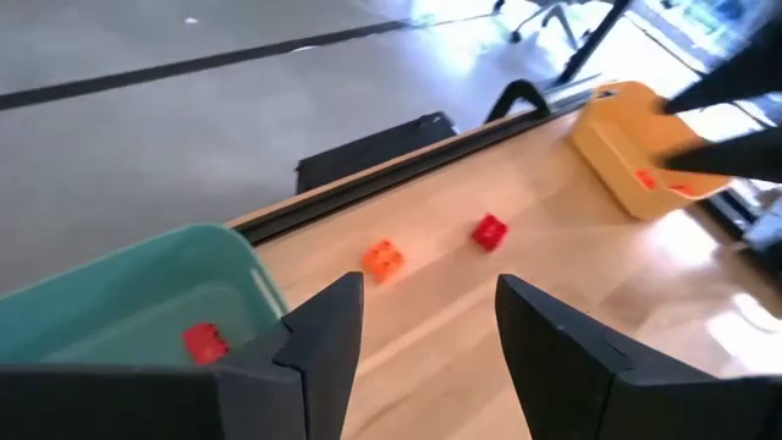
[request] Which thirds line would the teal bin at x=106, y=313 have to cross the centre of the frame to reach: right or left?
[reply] right
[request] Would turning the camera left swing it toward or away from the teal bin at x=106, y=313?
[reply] toward
